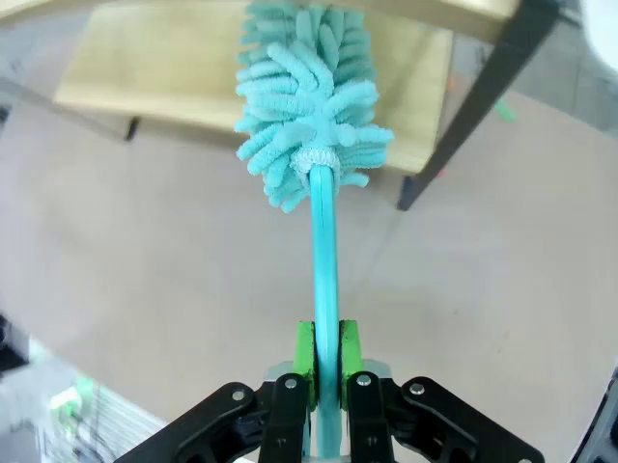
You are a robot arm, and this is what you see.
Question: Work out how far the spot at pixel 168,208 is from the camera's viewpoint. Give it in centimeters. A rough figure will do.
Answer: 45 centimeters.

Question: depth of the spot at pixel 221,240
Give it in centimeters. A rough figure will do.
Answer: 43 centimeters.

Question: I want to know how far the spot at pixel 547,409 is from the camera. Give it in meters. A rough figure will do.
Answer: 0.36 meters.

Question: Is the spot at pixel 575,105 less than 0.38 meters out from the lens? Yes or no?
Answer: No.

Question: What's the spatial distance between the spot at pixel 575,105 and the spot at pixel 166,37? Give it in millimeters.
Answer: 1193 millimeters.

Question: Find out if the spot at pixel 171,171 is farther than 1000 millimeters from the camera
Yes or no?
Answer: No.

